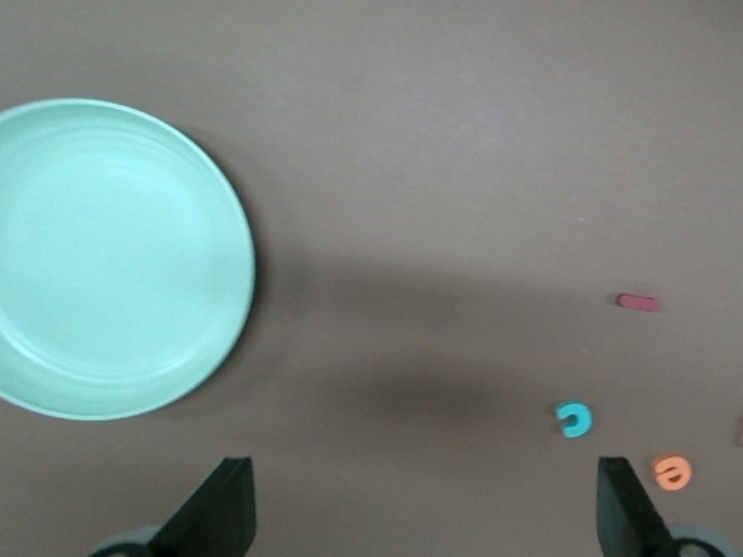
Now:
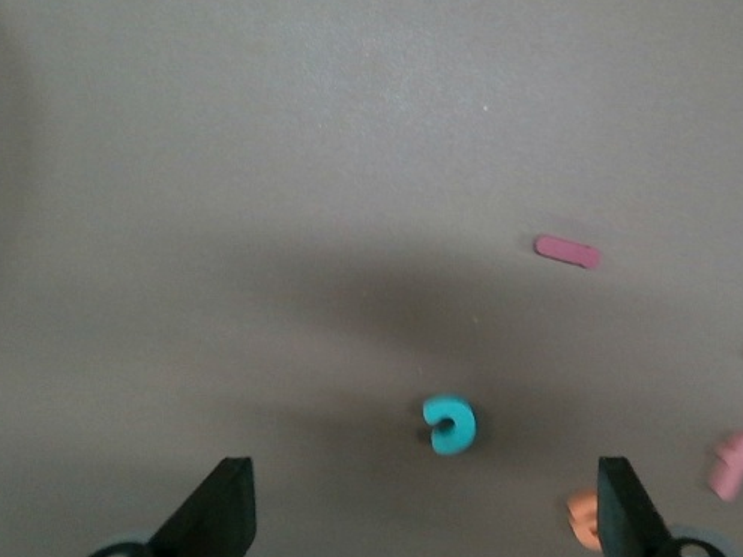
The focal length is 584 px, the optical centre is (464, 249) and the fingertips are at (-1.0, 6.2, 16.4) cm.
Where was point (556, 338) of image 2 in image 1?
[636, 357]
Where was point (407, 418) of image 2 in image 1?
[546, 416]
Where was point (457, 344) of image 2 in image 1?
[574, 367]
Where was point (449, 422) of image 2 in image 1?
[574, 416]
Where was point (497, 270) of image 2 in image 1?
[595, 318]
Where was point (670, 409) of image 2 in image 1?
[711, 395]
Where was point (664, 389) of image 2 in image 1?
[706, 383]
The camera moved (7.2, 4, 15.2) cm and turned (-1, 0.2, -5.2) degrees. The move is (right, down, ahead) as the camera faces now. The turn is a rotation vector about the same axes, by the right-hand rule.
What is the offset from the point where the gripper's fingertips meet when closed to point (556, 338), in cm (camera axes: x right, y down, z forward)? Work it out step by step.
Same point in image 1: (636, 357)
Lens distortion: small
Without the rotation = (636, 357) rotated by (1, -0.2, 5.2) degrees = (623, 361)
Disparity in x = 623 − 556 = 67 px
Pixels from centre = 623 − 464 = 159 px
Depth = (focal length × move right − pixels from centre × move ahead) / disparity = (584 × 7.2 − 159 × 15.2) / 67 = (4204.8 − 2416.8) / 67 = 1788 / 67 = 26.7 cm
Right of the camera = (x − centre x) × depth / focal length = (556 − 464) × 26.7 / 584 = 4.2 cm
Down from the camera = (y − centre y) × depth / focal length = (338 − 249) × 26.7 / 584 = 4.1 cm
Offset = (right, down, depth) − fingertips = (4.2, 4.1, 26.7) − (-1.0, 6.2, 16.4) = (5.2, -2.1, 10.3) cm
Between the fingers? no
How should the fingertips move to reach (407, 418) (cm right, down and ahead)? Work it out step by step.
Same point in image 1: (546, 416)
Lens distortion: small
Without the rotation = (546, 416) rotated by (1, -0.2, 5.2) degrees = (529, 412)
Disparity in x = 529 − 407 = 122 px
Pixels from centre = 529 − 464 = 65 px
Depth = (focal length × move right − pixels from centre × move ahead) / disparity = (584 × 7.2 − 65 × 15.2) / 122 = (4204.8 − 988) / 122 = 3216.8 / 122 = 26.4 cm
Right of the camera = (x − centre x) × depth / focal length = (407 − 464) × 26.4 / 584 = -2.6 cm
Down from the camera = (y − centre y) × depth / focal length = (418 − 249) × 26.4 / 584 = 7.6 cm
Offset = (right, down, depth) − fingertips = (-2.6, 7.6, 26.4) − (-1.0, 6.2, 16.4) = (-1.6, 1.4, 10.0) cm
Between the fingers? no
